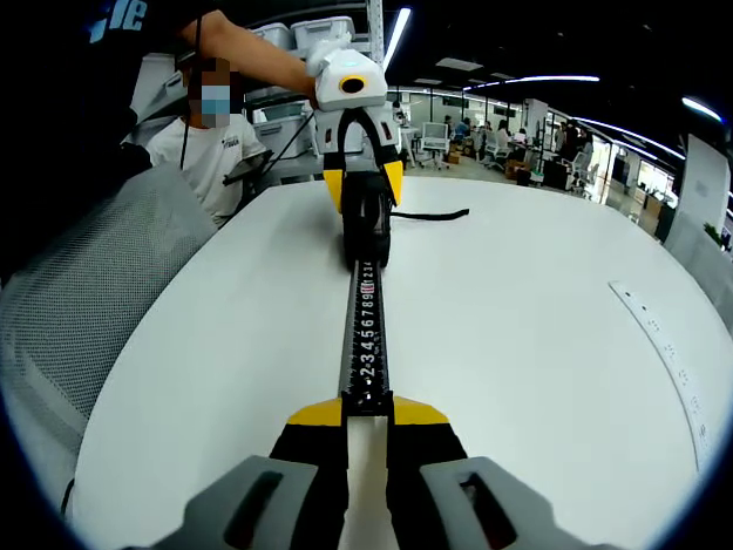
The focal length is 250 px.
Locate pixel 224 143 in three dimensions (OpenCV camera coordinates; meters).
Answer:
(-0.568, -0.530, 0.774)

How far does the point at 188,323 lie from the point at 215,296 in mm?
43

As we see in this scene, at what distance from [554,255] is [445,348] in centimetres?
23.8

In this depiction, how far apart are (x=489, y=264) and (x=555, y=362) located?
0.446 ft

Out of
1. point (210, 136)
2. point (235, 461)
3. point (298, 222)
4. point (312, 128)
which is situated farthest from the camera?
point (312, 128)

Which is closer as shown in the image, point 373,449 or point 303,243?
point 373,449

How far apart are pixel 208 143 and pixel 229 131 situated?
0.14 m

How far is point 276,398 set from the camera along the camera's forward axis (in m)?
0.14

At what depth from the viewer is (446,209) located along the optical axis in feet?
1.26

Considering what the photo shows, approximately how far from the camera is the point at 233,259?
281 millimetres

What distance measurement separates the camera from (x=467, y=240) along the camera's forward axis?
11.59 inches

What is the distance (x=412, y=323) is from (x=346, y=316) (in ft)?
0.17

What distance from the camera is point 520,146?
3.69 meters

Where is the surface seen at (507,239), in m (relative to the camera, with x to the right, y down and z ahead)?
(0.192, -0.049, 0.298)

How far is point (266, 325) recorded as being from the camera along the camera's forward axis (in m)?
0.19

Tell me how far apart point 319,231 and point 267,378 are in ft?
0.73

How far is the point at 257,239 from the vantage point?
12.68 inches

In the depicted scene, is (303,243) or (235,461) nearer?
(235,461)

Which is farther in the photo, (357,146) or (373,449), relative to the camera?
(357,146)

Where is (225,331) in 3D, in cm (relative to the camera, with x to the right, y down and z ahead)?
(-12.0, 4.7, 18.3)

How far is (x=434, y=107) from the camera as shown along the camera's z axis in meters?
4.78

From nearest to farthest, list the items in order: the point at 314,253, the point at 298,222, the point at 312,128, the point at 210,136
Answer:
the point at 314,253, the point at 298,222, the point at 210,136, the point at 312,128

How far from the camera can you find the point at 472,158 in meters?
4.77
